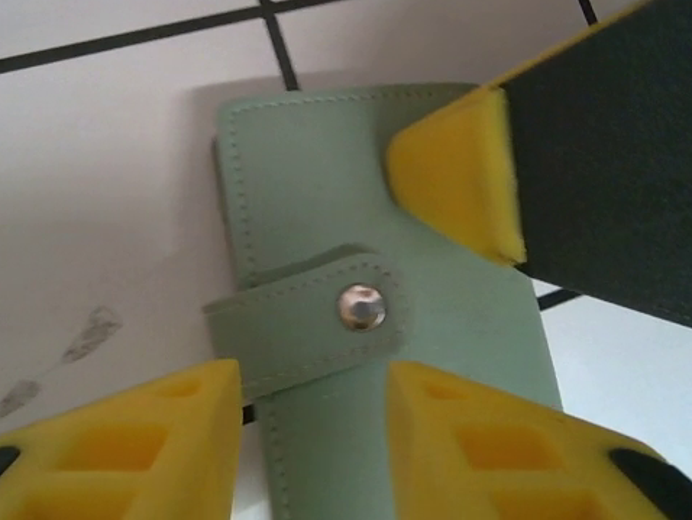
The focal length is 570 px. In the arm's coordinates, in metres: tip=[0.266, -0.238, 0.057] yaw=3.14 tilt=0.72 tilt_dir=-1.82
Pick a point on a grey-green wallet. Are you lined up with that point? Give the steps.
Grey-green wallet: pixel (352, 219)
Where the gripper would land, going straight down: (283, 369)
Gap right in the picture ≈ 0.017 m
Gap up in the picture ≈ 0.034 m
Picture right, in the arm's axes = (cos(yaw), sin(yaw)) = (cos(3.14), sin(3.14)) = (-1.000, 0.002)
Picture up, in the arm's axes = (-sin(yaw), cos(yaw)) = (-0.002, -1.000)
Move = gap right × picture right + gap up × picture up = 0.017 × (-1.000, 0.002) + 0.034 × (-0.002, -1.000) = (-0.017, -0.034) m
New position = tip + move = (0.266, -0.238) + (-0.017, -0.034) = (0.249, -0.272) m
Distance to move = √((-0.017)² + (-0.034)²) = 0.038 m
Lined up (within 0.02 m)? 0.038 ≥ 0.02, so no
